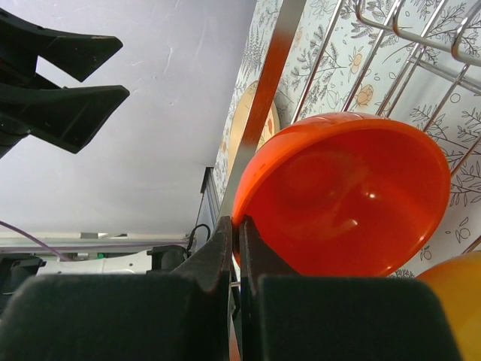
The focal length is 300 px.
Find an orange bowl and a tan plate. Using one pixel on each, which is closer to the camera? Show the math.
Orange bowl: pixel (344, 192), depth ≈ 18.4 cm
Tan plate: pixel (271, 127), depth ≈ 41.4 cm
Comparison: 18.4 < 41.4
Closer: orange bowl
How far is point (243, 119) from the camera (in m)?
0.512
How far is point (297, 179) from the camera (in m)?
0.179
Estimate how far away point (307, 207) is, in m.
0.189
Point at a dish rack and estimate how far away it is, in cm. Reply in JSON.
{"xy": [291, 10], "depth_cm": 16.2}
